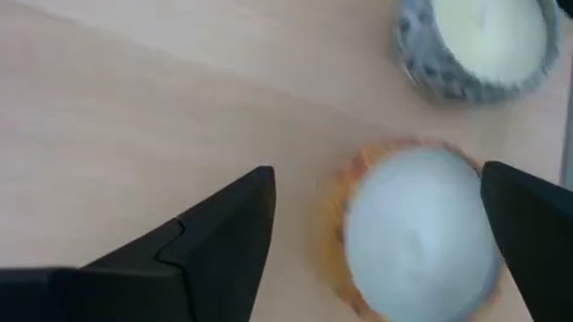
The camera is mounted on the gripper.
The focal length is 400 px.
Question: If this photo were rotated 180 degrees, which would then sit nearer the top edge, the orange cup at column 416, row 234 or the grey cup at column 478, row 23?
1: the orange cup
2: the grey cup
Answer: 1

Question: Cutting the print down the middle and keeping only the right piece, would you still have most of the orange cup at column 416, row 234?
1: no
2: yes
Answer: 2

